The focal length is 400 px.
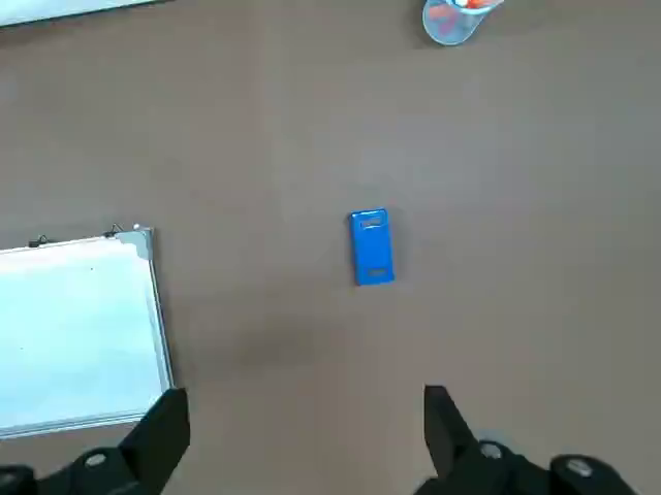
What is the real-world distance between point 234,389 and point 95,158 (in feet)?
1.373

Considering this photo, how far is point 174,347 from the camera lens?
627mm

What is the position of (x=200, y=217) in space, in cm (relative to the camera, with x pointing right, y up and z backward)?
(-20.1, 5.0, -61.3)

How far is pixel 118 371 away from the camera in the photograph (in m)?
0.623

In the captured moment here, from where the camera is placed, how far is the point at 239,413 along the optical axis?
634 millimetres

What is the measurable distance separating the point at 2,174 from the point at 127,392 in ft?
1.274

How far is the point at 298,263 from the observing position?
2.021ft

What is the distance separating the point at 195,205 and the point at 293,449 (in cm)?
41.5

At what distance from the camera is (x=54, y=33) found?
597mm

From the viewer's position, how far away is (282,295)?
0.620 m

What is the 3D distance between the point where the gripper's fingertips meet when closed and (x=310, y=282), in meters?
0.463

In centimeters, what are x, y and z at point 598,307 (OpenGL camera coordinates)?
(41.4, -9.1, -61.5)

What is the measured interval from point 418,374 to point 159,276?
433 mm

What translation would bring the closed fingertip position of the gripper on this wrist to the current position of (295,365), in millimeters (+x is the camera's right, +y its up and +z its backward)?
(-48, -128, -471)

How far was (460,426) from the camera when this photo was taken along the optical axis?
11.1cm

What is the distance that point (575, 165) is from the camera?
601 mm

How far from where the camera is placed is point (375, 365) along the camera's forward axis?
62.5 centimetres

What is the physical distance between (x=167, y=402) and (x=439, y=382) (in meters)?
0.569

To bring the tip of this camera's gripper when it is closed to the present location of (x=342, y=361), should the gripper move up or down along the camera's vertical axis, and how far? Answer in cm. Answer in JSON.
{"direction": "down", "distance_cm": 12.1}

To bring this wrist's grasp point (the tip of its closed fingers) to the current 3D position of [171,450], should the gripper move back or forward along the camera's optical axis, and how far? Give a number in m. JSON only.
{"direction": "back", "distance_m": 0.031}

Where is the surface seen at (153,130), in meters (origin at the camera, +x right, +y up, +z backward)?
(-0.271, 0.181, -0.605)

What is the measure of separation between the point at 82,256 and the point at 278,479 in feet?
1.534
